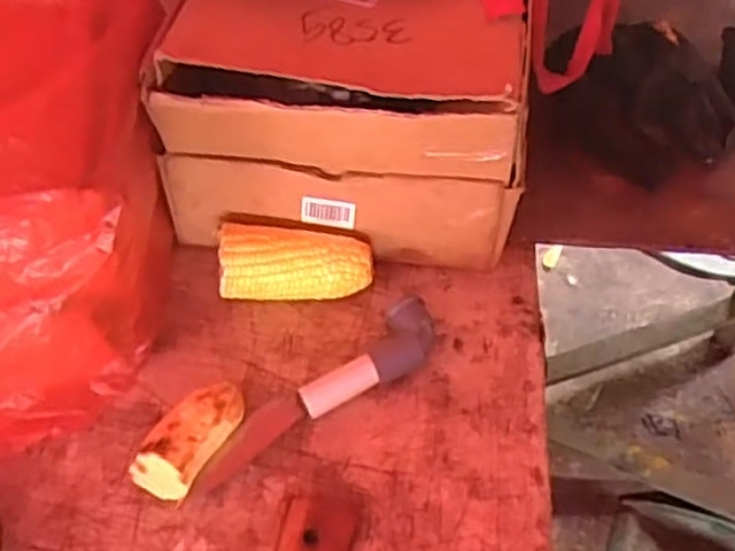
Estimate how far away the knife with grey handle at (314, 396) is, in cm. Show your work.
Edges: (189, 499), (431, 317)
True span: about 21.1 cm
Span in pixels = sqrt((431 - 189)^2 + (499 - 317)^2) = 303 px
Focal length: about 820 px
Distance from the camera = focal length * true span / span in pixels = 820 * 21.1 / 303 = 57.1 cm
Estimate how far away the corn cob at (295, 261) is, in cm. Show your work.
Edges: (217, 259), (373, 268)
True span: about 12.2 cm
Span in pixels = sqrt((373 - 217)^2 + (268 - 259)^2) = 156 px
Distance from the camera = focal length * true span / span in pixels = 820 * 12.2 / 156 = 64.1 cm
